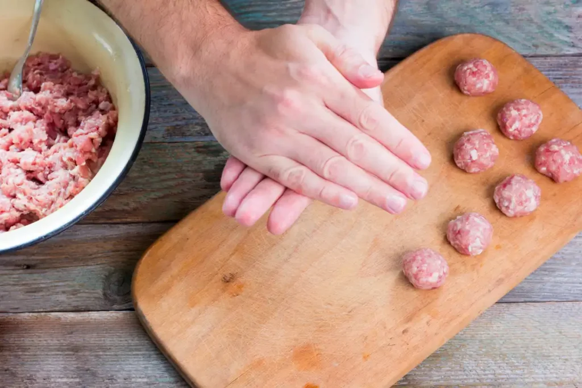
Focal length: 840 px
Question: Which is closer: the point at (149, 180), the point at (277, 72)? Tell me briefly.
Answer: The point at (277, 72) is closer to the camera.

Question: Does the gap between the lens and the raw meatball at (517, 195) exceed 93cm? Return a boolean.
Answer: False

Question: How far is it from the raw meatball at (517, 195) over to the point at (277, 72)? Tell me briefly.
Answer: Roughly 21.0cm.

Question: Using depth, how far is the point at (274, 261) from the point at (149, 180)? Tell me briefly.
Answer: I'd say 13.1cm.

